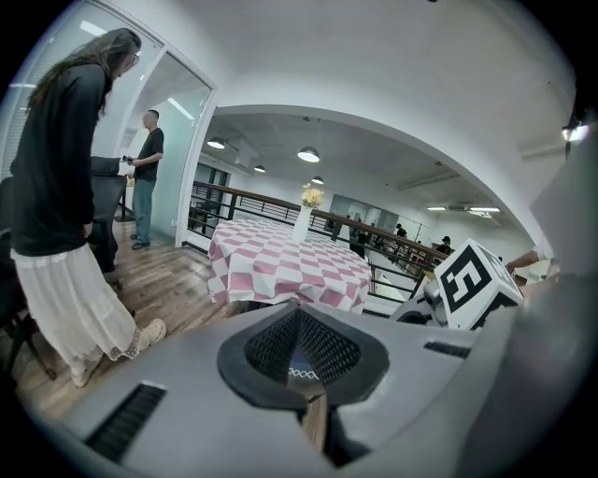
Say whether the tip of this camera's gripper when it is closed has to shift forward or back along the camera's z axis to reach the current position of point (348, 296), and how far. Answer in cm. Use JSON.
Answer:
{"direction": "forward", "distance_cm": 38.7}

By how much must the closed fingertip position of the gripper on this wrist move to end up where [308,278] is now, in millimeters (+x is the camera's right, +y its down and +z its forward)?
(31, 95, 368)

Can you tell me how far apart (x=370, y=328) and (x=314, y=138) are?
184.26 inches

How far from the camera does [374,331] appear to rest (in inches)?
2.50

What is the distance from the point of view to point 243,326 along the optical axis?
72mm

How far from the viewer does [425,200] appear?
4.620 m

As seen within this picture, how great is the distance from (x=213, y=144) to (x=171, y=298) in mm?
4101

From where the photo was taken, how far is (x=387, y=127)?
1179mm

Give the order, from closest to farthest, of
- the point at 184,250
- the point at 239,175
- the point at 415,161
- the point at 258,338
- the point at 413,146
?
the point at 258,338 → the point at 413,146 → the point at 184,250 → the point at 415,161 → the point at 239,175

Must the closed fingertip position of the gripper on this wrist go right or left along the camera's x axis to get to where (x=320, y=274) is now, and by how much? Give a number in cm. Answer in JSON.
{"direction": "right", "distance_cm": 8.0}

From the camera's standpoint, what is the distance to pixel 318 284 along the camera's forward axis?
465 millimetres

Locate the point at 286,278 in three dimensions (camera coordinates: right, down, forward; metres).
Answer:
(-0.037, 0.138, 0.447)

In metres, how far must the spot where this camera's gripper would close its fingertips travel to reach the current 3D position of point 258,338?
0.052

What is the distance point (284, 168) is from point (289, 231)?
5110mm

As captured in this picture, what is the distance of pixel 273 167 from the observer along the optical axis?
216.32 inches

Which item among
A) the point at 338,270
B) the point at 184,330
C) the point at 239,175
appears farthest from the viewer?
the point at 239,175

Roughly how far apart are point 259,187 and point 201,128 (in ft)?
14.992

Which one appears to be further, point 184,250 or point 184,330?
point 184,250

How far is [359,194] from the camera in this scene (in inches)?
203.14

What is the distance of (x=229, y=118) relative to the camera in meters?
3.199

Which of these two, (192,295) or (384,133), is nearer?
(192,295)

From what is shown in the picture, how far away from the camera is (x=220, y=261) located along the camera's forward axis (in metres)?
0.558

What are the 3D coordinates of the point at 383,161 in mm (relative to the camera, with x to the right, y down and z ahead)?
(2620, -2309, 3614)

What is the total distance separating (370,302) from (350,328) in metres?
1.988

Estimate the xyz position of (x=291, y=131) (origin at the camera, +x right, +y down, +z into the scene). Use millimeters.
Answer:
(-195, -3075, 3543)

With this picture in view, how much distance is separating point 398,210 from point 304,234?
584.8cm
